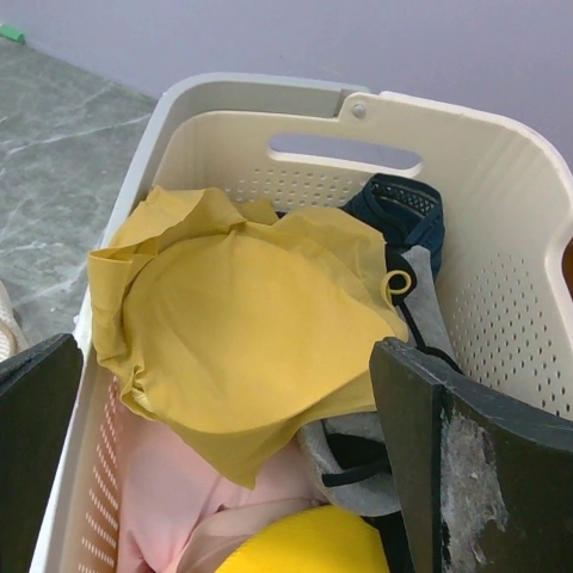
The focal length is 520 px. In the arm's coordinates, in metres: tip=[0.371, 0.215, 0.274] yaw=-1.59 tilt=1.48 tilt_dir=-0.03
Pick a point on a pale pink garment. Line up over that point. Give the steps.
Pale pink garment: at (171, 491)
Going straight down, the gripper lands at: (208, 443)
Gap right in the picture ≈ -0.015 m
Gap up in the picture ≈ -0.008 m
Picture right, in the arm's axes = (cos(yaw), sin(yaw)) = (cos(-1.59), sin(-1.59)) = (-0.019, -1.000)
Picture up, in the arm's axes = (-sin(yaw), cos(yaw)) = (1.000, -0.019)
Move = gap right × picture right + gap up × picture up = -0.015 × (-0.019, -1.000) + (-0.008) × (1.000, -0.019) = (-0.008, 0.015) m
Target = tip + move = (0.371, 0.215) + (-0.008, 0.015) = (0.363, 0.230) m
Distance to move = √((-0.008)² + 0.015²) = 0.017 m
Lined up already (within 0.02 m)? 0.017 < 0.02, so yes
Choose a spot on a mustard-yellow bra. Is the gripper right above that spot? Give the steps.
Mustard-yellow bra: at (254, 321)
Going straight down, the gripper lands at: (208, 443)
Gap right in the picture ≈ 0.022 m
Gap up in the picture ≈ 0.066 m
Picture right, in the arm's axes = (cos(yaw), sin(yaw)) = (cos(-1.59), sin(-1.59)) = (-0.019, -1.000)
Picture up, in the arm's axes = (-sin(yaw), cos(yaw)) = (1.000, -0.019)
Move = gap right × picture right + gap up × picture up = 0.022 × (-0.019, -1.000) + 0.066 × (1.000, -0.019) = (0.066, -0.023) m
Target = tip + move = (0.371, 0.215) + (0.066, -0.023) = (0.437, 0.192) m
Distance to move = √(0.066² + (-0.023)²) = 0.070 m
Lined up (within 0.02 m)? 0.070 ≥ 0.02, so no
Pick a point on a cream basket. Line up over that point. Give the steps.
Cream basket: at (266, 90)
Going straight down, the gripper lands at: (208, 443)
Gap right in the picture ≈ 0.028 m
Gap up in the picture ≈ 0.231 m
Picture right, in the arm's axes = (cos(yaw), sin(yaw)) = (cos(-1.59), sin(-1.59)) = (-0.019, -1.000)
Picture up, in the arm's axes = (-sin(yaw), cos(yaw)) = (1.000, -0.019)
Move = gap right × picture right + gap up × picture up = 0.028 × (-0.019, -1.000) + 0.231 × (1.000, -0.019) = (0.230, -0.032) m
Target = tip + move = (0.371, 0.215) + (0.230, -0.032) = (0.601, 0.183) m
Distance to move = √(0.230² + (-0.032)²) = 0.232 m
Lined up already (within 0.02 m)? 0.232 ≥ 0.02, so no
